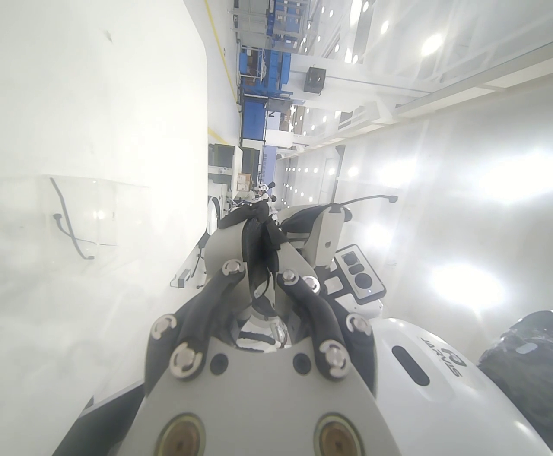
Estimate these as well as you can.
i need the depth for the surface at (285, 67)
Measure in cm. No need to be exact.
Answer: 456 centimeters
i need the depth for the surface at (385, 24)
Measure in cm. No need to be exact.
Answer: 412 centimeters
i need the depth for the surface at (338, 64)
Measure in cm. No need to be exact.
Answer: 451 centimeters
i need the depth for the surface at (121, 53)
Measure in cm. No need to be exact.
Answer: 25 centimeters
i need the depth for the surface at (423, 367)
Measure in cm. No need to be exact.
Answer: 33 centimeters
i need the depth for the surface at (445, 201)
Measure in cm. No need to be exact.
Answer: 364 centimeters
